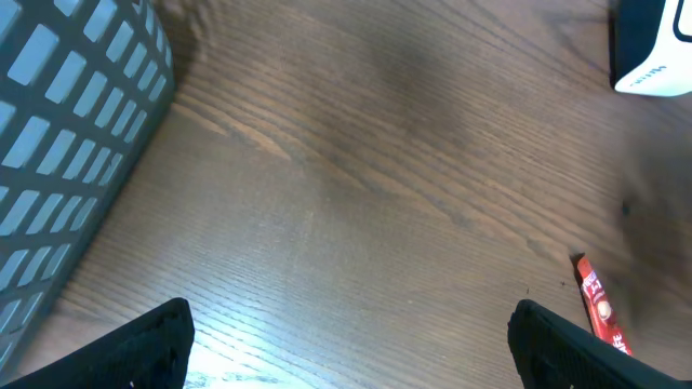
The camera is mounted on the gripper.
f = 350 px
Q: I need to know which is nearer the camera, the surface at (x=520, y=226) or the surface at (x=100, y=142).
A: The surface at (x=100, y=142).
